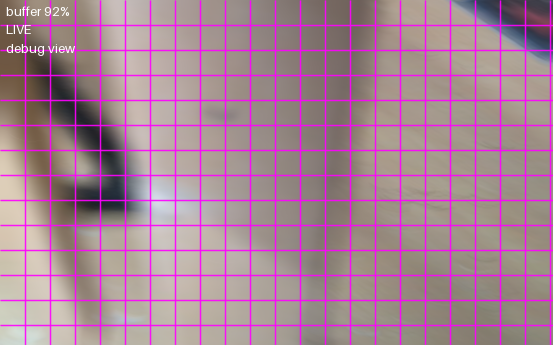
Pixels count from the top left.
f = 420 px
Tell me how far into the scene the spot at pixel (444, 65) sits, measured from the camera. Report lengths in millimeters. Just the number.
444
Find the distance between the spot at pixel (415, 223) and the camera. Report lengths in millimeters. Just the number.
362
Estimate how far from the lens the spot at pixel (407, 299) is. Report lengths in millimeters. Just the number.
336
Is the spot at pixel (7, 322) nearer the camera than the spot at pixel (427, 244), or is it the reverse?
spot at pixel (7, 322)
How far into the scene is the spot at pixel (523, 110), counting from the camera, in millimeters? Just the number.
433
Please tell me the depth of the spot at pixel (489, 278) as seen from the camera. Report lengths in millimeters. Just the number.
354
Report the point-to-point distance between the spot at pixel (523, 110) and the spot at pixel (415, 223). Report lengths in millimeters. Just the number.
173
